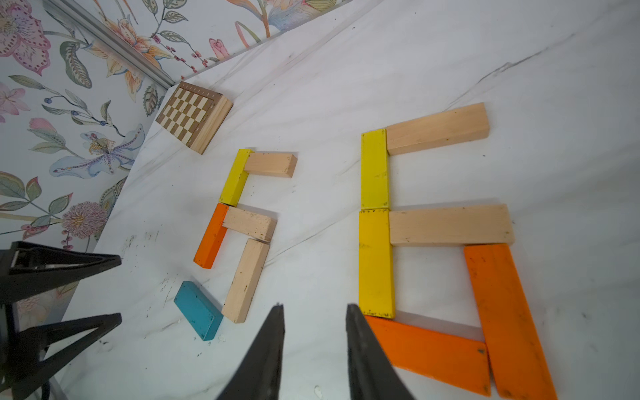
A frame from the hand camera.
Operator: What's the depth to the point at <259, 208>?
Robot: It's about 0.328 m away.
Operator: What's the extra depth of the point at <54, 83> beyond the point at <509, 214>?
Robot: by 0.360 m
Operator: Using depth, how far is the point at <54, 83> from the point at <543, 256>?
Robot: I'd say 0.933 m.
